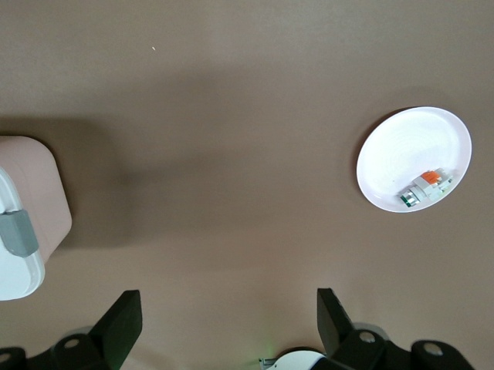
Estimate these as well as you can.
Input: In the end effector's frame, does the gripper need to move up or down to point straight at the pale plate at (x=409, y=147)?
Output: Up.
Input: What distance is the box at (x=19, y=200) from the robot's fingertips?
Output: 14.0 in.
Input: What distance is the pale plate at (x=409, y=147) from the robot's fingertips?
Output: 17.7 in.
